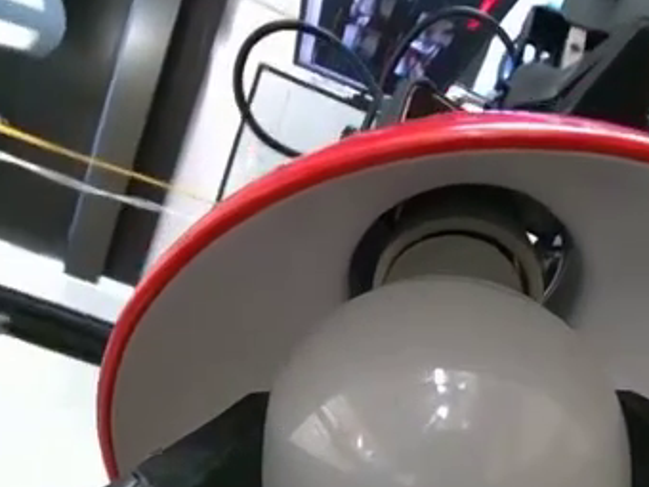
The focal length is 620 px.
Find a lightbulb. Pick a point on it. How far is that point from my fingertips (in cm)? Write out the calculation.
Where the fingertips would meet: at (448, 416), depth ≈ 10.9 cm
Lightbulb: at (445, 482), depth ≈ 8.2 cm
Ahead = object depth - fingertip depth = 8.2 - 10.9 = -2.7 cm
Right of the fingertips ≈ -0.3 cm
Down from the fingertips ≈ 0.4 cm
Total distance = √(ahead² + right² + down²) = √((-2.7)² + (-0.3)² + 0.4²) = 2.7 cm
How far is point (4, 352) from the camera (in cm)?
317.7
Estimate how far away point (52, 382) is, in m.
3.23
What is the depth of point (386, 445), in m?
0.08
